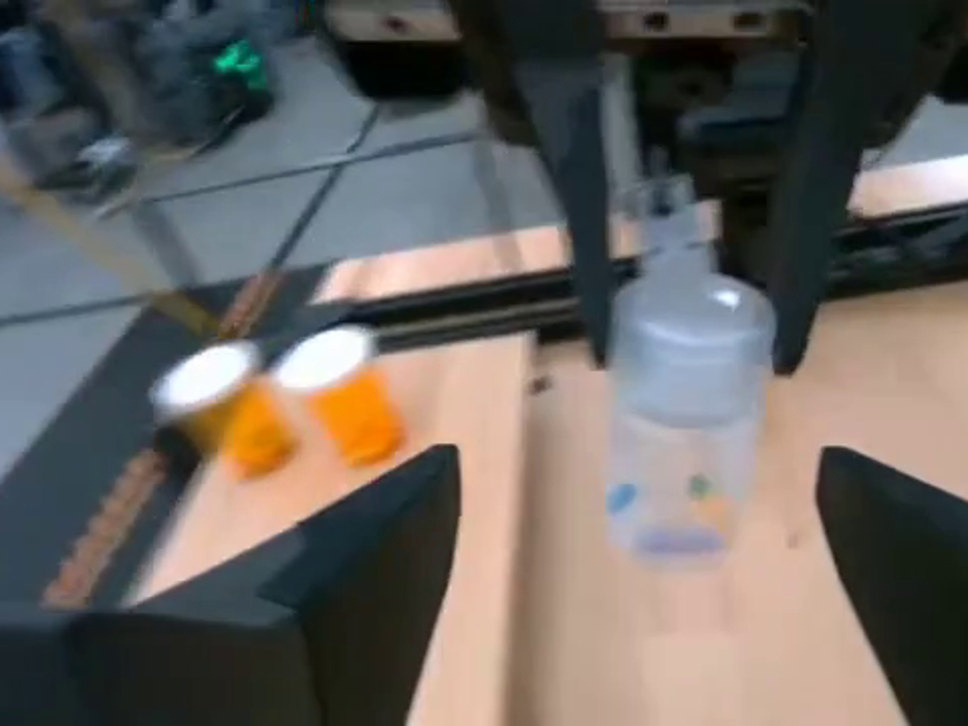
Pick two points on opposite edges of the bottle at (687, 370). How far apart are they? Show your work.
True size ≈ 3.0 cm
Opposite edges: (609, 365), (766, 376)
Size in pixels = √((766 − 609)² + (376 − 365)²) = 157 px
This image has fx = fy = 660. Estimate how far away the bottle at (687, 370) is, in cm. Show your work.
Depth = focal length × true size ÷ size in pixels = 660 × 3.0 ÷ 157 = 12.6 cm
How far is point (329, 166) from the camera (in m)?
3.096
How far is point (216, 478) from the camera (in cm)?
37.5
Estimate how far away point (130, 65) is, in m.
3.642
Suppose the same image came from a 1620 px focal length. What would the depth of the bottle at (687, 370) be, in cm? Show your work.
Depth = focal length × true size ÷ size in pixels = 1620 × 3.0 ÷ 157 = 31.0 cm
